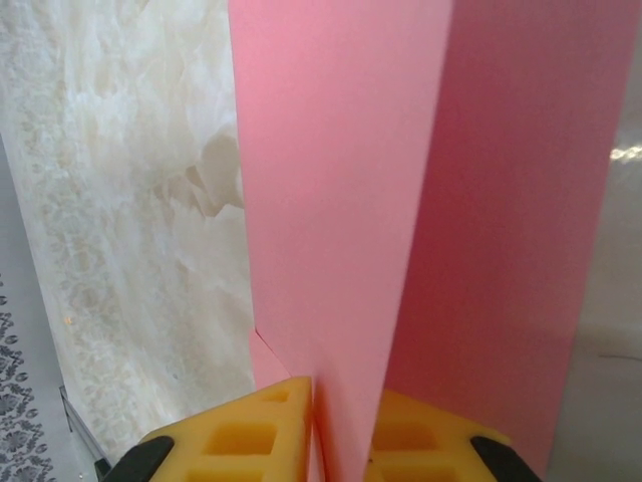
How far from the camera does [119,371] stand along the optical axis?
298 mm

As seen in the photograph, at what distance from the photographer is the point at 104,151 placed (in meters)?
0.22

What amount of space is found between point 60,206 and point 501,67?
35.9 cm

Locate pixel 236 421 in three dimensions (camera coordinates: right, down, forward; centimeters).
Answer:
(-1.5, 3.1, 7.0)

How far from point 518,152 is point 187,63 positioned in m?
0.12

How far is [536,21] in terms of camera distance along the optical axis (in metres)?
0.06

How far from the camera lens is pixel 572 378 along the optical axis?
69 mm

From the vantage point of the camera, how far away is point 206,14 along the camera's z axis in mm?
123

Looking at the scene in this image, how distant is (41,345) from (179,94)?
23.14 inches

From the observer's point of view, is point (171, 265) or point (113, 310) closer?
point (171, 265)

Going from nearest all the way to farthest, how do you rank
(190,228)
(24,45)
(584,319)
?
(584,319) < (190,228) < (24,45)

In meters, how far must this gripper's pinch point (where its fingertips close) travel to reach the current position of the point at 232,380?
0.08

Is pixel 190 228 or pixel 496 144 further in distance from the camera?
pixel 190 228

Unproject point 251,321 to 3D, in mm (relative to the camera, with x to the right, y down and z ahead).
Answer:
(-25, 28, 142)

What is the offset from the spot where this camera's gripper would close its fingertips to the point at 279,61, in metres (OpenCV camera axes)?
(-0.012, -0.083, 0.008)

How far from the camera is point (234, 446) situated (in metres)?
0.07

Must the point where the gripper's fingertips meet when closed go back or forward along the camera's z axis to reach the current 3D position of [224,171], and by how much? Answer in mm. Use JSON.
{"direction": "forward", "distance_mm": 41}

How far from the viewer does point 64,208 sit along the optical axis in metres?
0.32

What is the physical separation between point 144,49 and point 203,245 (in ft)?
0.27

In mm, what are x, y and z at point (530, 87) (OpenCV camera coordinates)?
(34, -26, 63)

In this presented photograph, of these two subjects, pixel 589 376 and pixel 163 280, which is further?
pixel 163 280

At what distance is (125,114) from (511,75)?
0.18 m

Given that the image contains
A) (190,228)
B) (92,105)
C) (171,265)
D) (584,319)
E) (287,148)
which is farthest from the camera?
(92,105)

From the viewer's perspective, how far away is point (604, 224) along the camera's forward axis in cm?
6.1

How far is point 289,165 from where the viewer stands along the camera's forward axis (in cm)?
10.9

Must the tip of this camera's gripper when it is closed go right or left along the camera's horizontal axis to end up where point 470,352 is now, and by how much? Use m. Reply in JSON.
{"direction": "right", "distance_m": 0.030}

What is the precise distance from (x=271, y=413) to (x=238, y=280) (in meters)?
0.08
